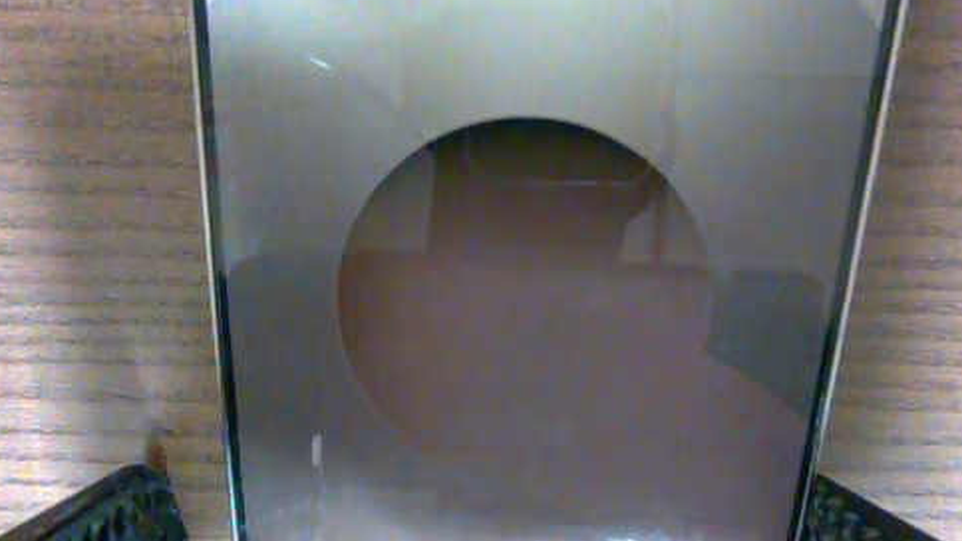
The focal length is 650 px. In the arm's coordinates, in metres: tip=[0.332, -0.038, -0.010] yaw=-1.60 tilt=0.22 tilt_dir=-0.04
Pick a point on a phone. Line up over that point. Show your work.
Phone: pixel (539, 116)
Going straight down, the gripper lands at: (483, 508)
Offset right in the image ≈ 0.006 m
Offset up in the image ≈ 0.056 m
Image right, in the arm's axes = (cos(yaw), sin(yaw)) = (cos(-1.60), sin(-1.60)) = (-0.029, -1.000)
Image up, in the arm's axes = (-sin(yaw), cos(yaw)) = (1.000, -0.029)
Move = offset right × image right + offset up × image up = 0.006 × (-0.029, -1.000) + 0.056 × (1.000, -0.029) = (0.056, -0.008) m
New position = tip + move = (0.332, -0.038) + (0.056, -0.008) = (0.388, -0.046) m
Distance to move = √(0.056² + (-0.008)²) = 0.057 m
Lined up before moving (within 0.02 m)? 0.057 ≥ 0.02, so no
